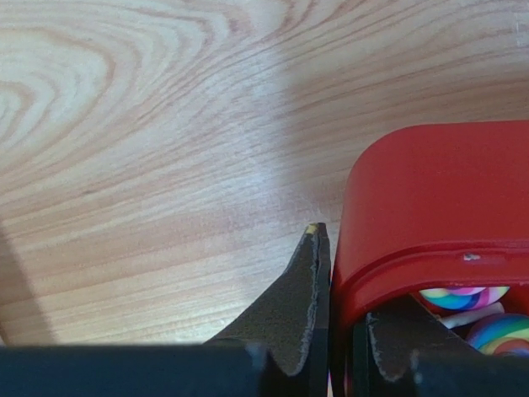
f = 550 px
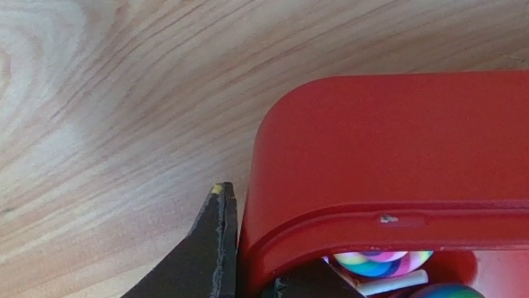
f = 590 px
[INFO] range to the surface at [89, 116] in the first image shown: 7.9 inches
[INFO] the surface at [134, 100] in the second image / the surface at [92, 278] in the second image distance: 2.6 inches
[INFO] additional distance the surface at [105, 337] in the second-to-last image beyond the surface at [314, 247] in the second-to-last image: 4.3 inches
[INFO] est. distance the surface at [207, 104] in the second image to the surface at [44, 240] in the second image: 2.7 inches
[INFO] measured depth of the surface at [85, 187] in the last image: 6.9 inches
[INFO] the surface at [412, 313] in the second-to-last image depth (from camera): 3.4 inches
